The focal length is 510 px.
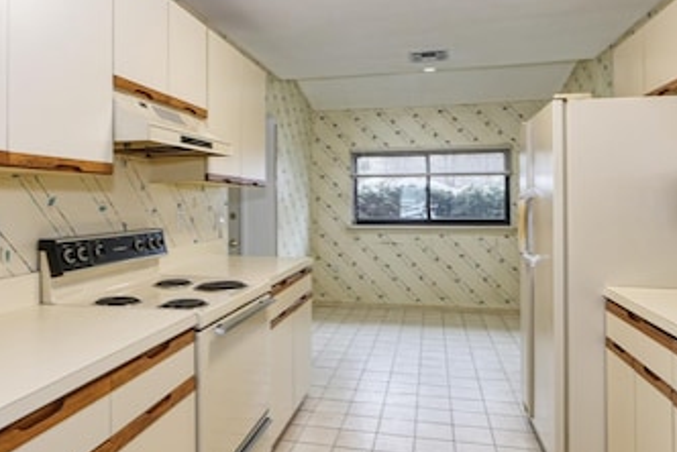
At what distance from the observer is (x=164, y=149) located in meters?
2.14

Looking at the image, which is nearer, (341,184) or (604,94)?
(604,94)

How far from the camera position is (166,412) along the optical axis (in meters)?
1.46

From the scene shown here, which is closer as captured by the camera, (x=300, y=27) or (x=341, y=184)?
(x=300, y=27)

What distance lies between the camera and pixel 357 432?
2.86m

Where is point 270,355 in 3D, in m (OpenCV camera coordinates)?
(-0.33, 0.59, 2.38)

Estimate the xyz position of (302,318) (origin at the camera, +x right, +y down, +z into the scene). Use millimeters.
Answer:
(-229, 528, 3013)

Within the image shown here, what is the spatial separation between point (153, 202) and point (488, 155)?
420 cm

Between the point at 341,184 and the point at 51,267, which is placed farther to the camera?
the point at 341,184

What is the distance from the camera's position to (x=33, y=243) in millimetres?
1725

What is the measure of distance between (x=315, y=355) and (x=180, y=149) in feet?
8.29

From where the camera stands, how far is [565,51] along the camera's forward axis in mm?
4011

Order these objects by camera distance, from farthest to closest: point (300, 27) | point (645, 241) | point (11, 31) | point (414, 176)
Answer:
point (414, 176), point (300, 27), point (645, 241), point (11, 31)

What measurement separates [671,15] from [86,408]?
2549 mm

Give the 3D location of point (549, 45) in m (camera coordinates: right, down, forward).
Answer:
(1.54, -1.36, 3.85)

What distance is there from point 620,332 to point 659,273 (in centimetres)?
33

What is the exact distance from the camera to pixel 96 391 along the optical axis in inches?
45.2

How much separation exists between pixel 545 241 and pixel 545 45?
2.05 m

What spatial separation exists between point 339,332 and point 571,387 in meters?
2.70

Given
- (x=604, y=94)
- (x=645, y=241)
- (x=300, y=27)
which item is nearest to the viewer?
(x=645, y=241)

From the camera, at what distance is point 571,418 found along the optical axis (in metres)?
2.36

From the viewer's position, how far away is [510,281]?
18.9 ft

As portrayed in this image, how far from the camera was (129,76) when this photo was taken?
5.95 feet
